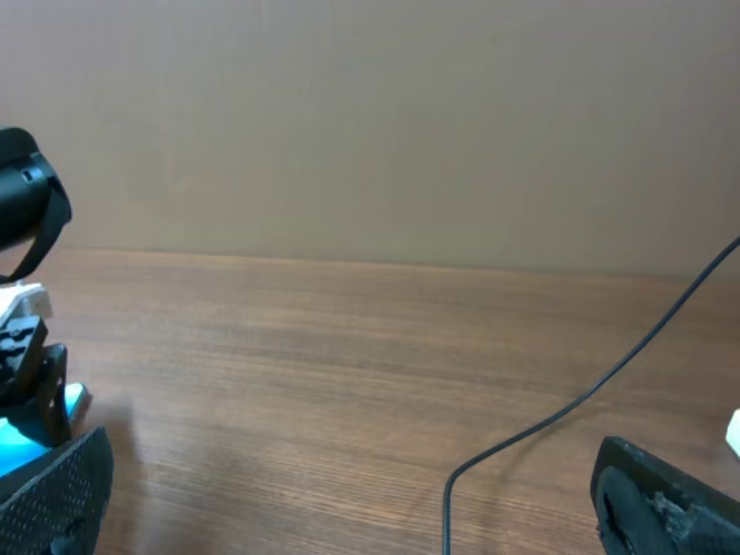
How do the surface at (629,489) and the surface at (104,54) compare, which is closer to the camera? Answer: surface at (629,489)
From where this photo was taken, how far away is the surface at (306,22), in inches? Number only. Answer: 21.6
How far away does the surface at (509,523) sit from the point where this was shot, in inches? Number only. Answer: 11.6
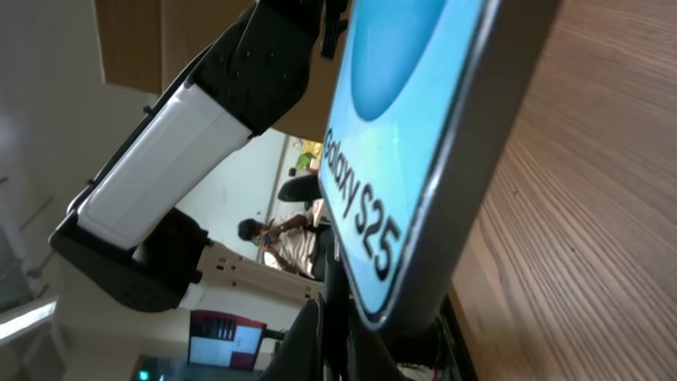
How do the surface at (59,78) and the surface at (526,203) compare, which is closer to the camera? Answer: surface at (526,203)
From where this photo was taken, how far away is the surface at (550,223), in inches? Number only. Answer: 14.2
How far away does the surface at (526,199) sit from the point where this was shot, in inches? Number only. Answer: 15.8
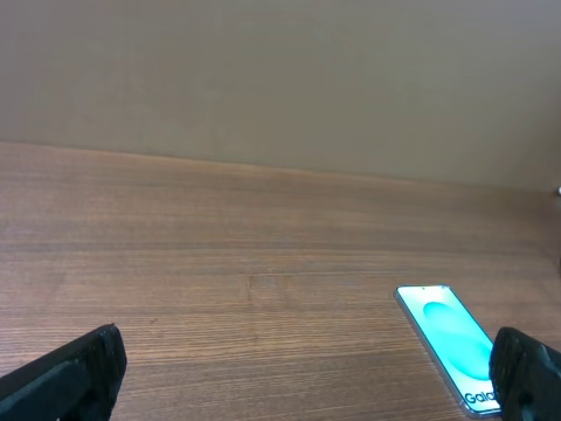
How do the surface at (530,256) and the surface at (4,241) compare, which is closer to the camera? Answer: surface at (4,241)
From where this photo was taken, how far away is the surface at (472,152), in inches? Number only. Answer: 27.4
How far away does the surface at (227,126) sit from the point where this was shot, in inches? Number only. Answer: 23.6
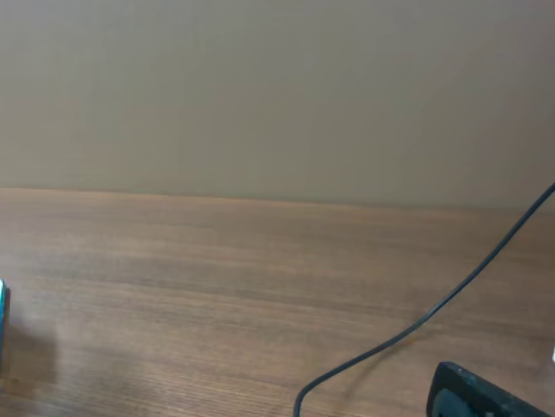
How do the surface at (390,246) and the surface at (278,184) compare, which is closer to the camera? Answer: surface at (390,246)
From where this photo was taken, how far away is the surface at (126,389), in inches? Number only. Answer: 12.8
How far away does the surface at (298,9) sit from the point where this was shot, in inches? Number only. Answer: 21.1
